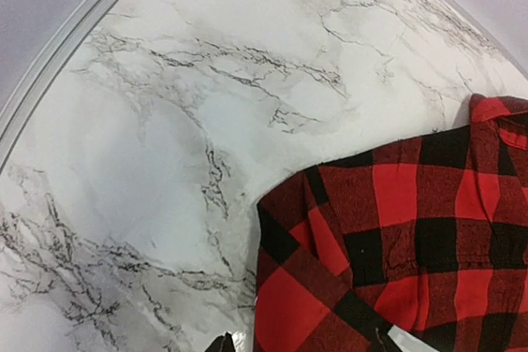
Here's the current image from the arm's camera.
Q1. In a horizontally flipped print of this photo, which half, left or right, should you tell a friend to check for the part of the shirt at <397, 209>? Answer in JSON.
A1. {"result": "left"}

Q2. For the metal rail at <51, 59> to come late in a sideways sweep across the picture, which side should the sweep start on, left or right? Answer in JSON.
A2. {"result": "right"}

Q3. If a vertical line through the gripper splits the frame and I delete the piece holding the metal rail at <51, 59>, is it the right or left piece that gets deleted? Answer in JSON.
A3. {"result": "left"}

